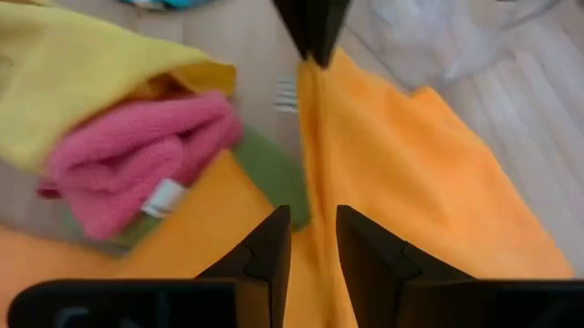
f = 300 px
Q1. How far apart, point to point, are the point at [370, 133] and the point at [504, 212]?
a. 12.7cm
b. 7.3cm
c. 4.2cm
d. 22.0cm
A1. a

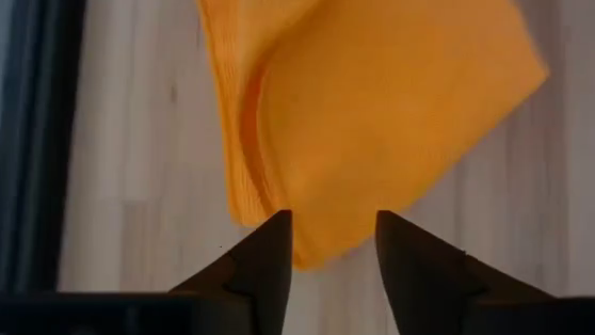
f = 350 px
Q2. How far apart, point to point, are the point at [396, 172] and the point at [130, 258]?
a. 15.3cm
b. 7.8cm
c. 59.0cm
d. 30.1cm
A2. a

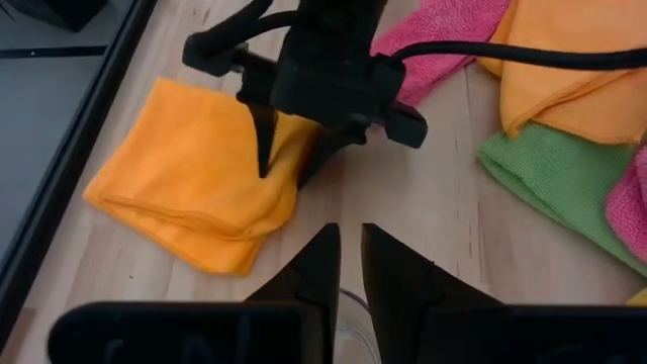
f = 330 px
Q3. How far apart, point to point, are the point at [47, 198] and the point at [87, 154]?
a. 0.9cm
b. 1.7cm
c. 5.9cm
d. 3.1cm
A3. c

